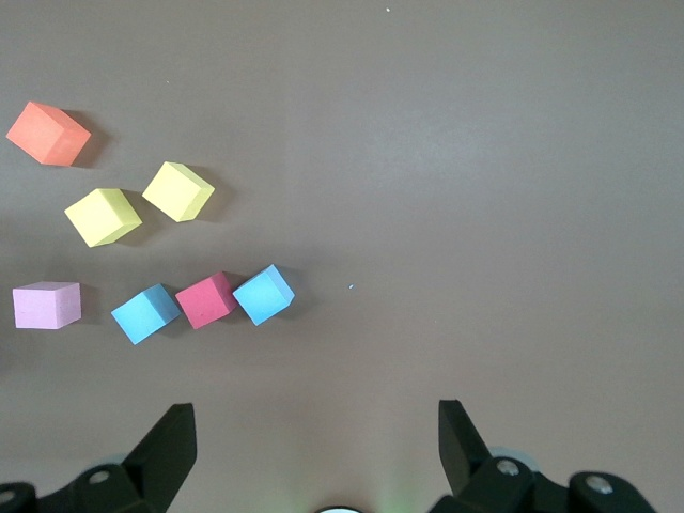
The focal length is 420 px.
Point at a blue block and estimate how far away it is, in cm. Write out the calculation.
Position in the image: (151, 310)
Endpoints: (135, 296), (157, 330)
Apparent size = sqrt((157 - 135)^2 + (330 - 296)^2) = 40 px
Physical size ≈ 5.9 cm
Distance from the camera = focal length * physical size / apparent size = 420 * 5.9 / 40 = 62.0 cm
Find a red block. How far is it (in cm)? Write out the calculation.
Position in the image: (44, 130)
Endpoints: (33, 157), (63, 113)
Apparent size = sqrt((63 - 33)^2 + (157 - 113)^2) = 53 px
Physical size ≈ 7.6 cm
Distance from the camera = focal length * physical size / apparent size = 420 * 7.6 / 53 = 60.2 cm
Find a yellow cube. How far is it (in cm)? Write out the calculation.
Position in the image: (176, 191)
Endpoints: (163, 212), (193, 172)
Apparent size = sqrt((193 - 163)^2 + (212 - 172)^2) = 50 px
Physical size ≈ 7.0 cm
Distance from the camera = focal length * physical size / apparent size = 420 * 7.0 / 50 = 58.8 cm
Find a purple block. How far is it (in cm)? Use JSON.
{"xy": [46, 305], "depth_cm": 60.2}
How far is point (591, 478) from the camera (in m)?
0.098
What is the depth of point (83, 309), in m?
0.666
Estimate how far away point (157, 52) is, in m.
0.604
